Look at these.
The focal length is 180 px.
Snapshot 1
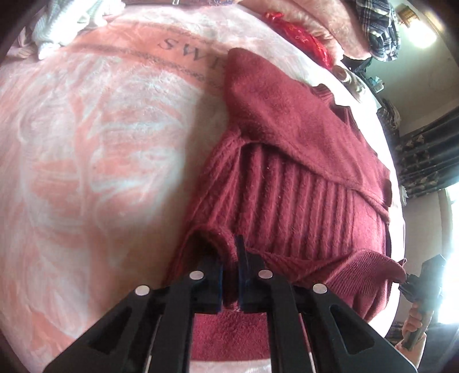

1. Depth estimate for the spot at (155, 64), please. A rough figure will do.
roughly 157 mm
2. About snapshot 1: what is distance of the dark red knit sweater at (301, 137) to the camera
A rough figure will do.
roughly 189 mm
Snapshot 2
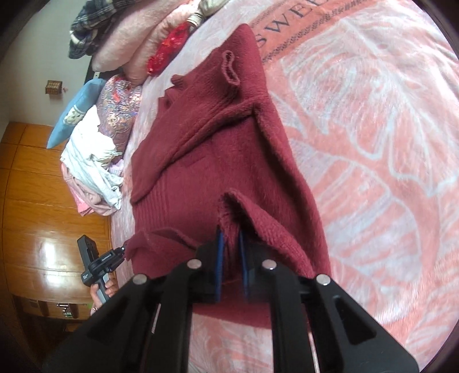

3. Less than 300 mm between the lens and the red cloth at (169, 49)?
nope
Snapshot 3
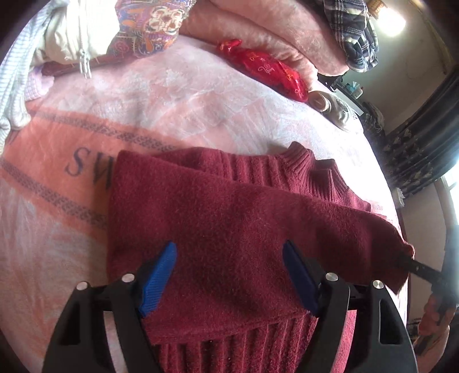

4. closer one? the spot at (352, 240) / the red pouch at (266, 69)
the spot at (352, 240)
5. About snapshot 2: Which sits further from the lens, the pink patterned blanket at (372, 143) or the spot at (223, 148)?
the spot at (223, 148)
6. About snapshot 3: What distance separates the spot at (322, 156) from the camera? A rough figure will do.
roughly 324 mm
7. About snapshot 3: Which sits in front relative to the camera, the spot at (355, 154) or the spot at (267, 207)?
the spot at (267, 207)
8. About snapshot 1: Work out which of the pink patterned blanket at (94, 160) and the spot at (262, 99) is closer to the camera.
the pink patterned blanket at (94, 160)
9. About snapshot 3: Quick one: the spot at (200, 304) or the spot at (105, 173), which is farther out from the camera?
the spot at (105, 173)
